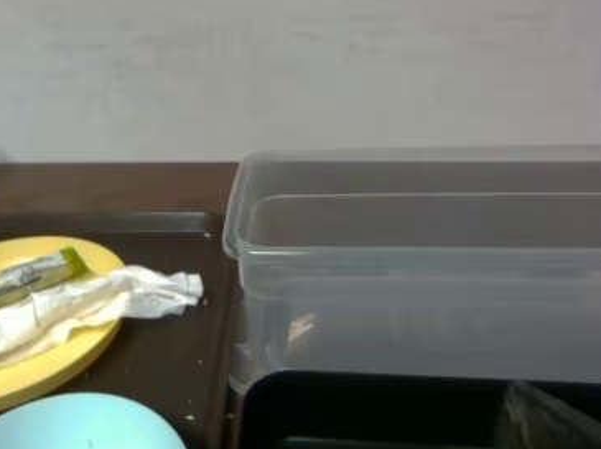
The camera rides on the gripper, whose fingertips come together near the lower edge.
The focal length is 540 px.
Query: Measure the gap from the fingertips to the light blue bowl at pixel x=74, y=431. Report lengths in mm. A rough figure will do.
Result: About 203 mm
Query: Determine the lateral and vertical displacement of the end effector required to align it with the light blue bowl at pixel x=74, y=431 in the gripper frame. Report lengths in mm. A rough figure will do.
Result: Left 77 mm, down 133 mm
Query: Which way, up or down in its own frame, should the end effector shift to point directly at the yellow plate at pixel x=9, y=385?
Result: Down
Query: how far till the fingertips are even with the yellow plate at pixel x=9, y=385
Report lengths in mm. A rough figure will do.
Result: About 185 mm
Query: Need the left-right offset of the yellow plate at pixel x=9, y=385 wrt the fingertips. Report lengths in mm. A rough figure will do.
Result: Left 134 mm
